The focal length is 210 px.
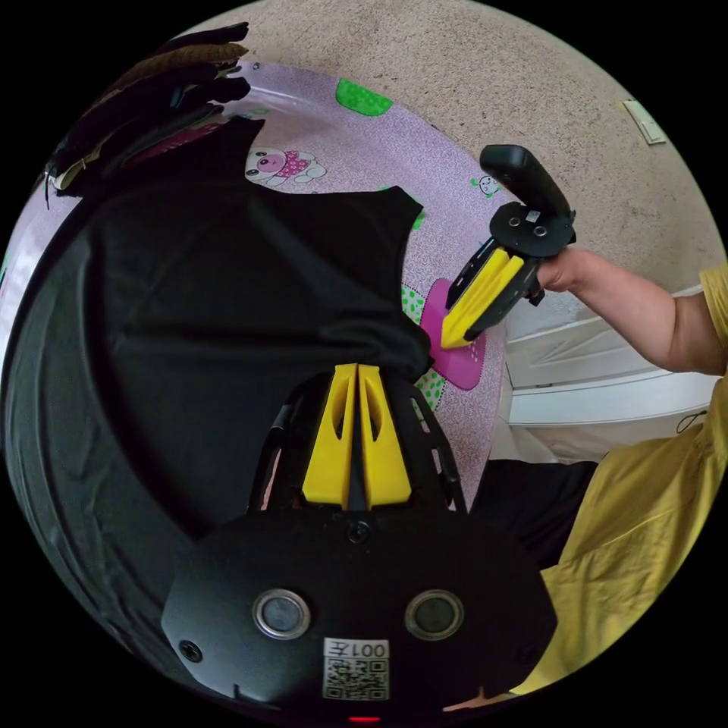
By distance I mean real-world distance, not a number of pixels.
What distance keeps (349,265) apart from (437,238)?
0.211 meters

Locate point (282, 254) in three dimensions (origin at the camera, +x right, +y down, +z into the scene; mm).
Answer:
(-91, -124, 201)

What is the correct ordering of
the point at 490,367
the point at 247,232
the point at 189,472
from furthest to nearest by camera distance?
the point at 490,367 > the point at 247,232 > the point at 189,472

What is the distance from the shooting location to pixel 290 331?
194mm

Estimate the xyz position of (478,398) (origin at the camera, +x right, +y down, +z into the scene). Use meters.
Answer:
(0.171, 0.045, 0.302)

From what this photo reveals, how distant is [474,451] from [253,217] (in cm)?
42.9

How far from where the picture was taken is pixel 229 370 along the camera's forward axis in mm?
168

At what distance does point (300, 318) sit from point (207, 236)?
0.148 m

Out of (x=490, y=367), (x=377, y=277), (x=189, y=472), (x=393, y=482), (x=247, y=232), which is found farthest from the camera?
(x=490, y=367)

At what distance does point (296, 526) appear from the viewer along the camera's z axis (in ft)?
0.152

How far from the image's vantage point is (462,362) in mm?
297

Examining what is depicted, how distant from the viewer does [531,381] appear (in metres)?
1.672

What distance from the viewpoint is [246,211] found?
187 millimetres

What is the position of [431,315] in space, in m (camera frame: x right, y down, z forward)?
(0.089, -0.074, 0.283)

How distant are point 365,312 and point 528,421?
2076 millimetres

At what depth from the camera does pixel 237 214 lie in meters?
0.182

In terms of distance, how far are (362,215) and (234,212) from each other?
0.573ft

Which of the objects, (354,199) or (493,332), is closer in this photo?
(354,199)

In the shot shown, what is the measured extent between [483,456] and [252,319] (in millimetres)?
362

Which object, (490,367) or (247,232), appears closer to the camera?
(247,232)

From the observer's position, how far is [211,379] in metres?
0.160

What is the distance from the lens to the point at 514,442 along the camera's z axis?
1.721 m

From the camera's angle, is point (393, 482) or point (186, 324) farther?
point (186, 324)
